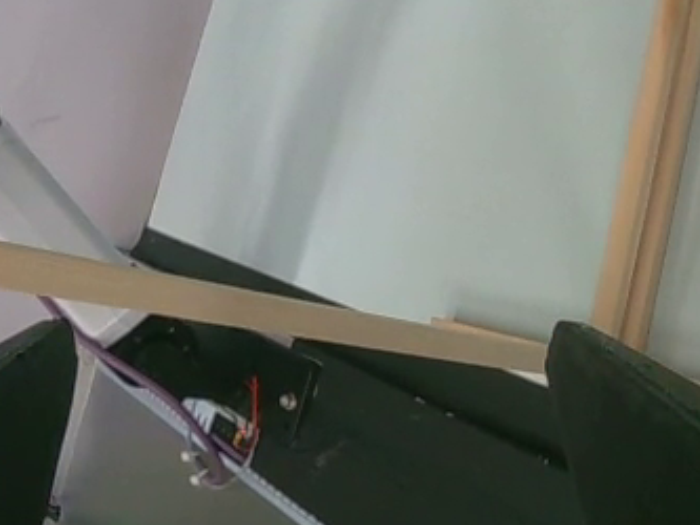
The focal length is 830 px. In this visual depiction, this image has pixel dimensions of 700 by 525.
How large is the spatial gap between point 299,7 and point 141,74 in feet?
0.833

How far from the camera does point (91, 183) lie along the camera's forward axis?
92.7 cm

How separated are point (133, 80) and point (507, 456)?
0.630 meters

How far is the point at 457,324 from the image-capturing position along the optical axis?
0.541 metres

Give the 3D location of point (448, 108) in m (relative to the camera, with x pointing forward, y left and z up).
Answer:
(0.612, -0.073, 0.115)

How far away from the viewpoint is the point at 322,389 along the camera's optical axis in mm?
653

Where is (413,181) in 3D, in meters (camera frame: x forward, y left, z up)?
(0.626, -0.047, 0.062)

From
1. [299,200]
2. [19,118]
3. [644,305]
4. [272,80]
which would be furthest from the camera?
[19,118]

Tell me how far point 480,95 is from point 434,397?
21.7 centimetres

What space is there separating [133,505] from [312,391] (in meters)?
0.291

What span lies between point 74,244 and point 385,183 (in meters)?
0.241

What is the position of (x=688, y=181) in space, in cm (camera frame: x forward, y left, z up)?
(46.7, -19.0, 4.6)

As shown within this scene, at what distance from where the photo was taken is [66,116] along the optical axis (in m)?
0.892

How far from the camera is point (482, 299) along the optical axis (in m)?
0.560

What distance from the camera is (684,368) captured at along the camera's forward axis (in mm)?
452

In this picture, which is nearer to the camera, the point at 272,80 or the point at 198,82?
the point at 272,80

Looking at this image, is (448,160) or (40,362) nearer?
(40,362)

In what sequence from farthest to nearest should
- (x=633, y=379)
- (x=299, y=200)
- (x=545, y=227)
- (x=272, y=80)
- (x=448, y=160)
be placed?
(x=272, y=80) > (x=299, y=200) > (x=448, y=160) > (x=545, y=227) > (x=633, y=379)

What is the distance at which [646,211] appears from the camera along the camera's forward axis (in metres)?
0.457

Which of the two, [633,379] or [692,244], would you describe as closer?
[633,379]

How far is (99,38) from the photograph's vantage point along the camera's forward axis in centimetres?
89.6

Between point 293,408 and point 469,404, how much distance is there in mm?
173

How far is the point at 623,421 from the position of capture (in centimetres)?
11.5
